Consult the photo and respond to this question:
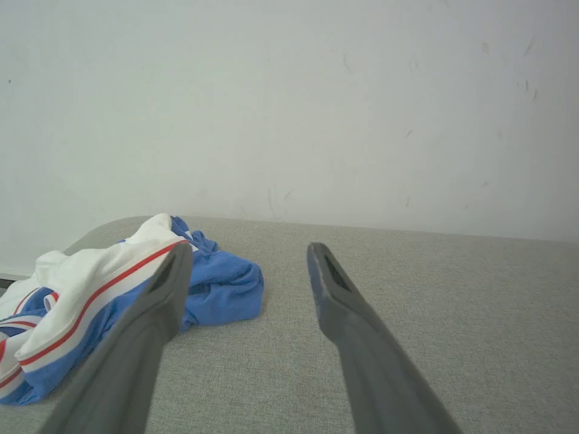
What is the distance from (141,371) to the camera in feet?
0.199

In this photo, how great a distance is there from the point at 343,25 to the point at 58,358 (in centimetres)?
53.5

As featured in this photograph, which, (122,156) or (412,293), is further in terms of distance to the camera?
(122,156)

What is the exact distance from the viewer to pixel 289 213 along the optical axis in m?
0.620

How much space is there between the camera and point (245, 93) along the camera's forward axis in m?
0.510

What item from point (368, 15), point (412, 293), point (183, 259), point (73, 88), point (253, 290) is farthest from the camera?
point (73, 88)

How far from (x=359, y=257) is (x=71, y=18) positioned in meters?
0.613

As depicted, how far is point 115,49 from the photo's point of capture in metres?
0.481

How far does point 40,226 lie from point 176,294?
85.7cm

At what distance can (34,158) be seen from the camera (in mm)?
589

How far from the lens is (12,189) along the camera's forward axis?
2.073 feet

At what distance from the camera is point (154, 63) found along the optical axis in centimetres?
49.1

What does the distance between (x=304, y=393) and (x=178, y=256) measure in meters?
0.185

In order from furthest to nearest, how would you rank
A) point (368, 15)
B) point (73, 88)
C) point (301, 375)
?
point (73, 88), point (368, 15), point (301, 375)

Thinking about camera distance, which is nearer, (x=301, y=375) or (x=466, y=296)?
(x=301, y=375)

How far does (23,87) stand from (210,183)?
0.416 meters

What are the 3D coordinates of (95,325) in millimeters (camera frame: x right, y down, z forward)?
(-163, 92, 234)

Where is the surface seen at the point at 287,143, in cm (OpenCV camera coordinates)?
(-0.5, -13.5, 54.7)

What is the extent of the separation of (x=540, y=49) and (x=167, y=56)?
22.93 inches

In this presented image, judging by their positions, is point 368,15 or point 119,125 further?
point 119,125

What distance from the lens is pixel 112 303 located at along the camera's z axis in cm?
24.0

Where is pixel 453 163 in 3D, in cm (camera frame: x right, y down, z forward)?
(28.6, -9.4, 54.4)

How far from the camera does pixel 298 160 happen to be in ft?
1.847
